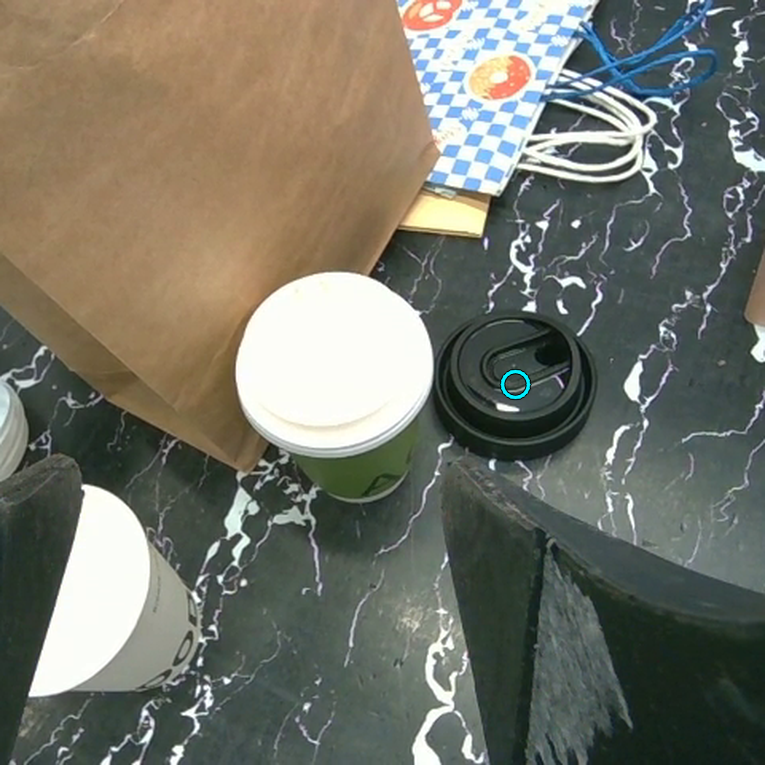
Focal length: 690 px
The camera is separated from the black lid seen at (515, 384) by 37.7cm.
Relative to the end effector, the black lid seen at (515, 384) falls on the right.
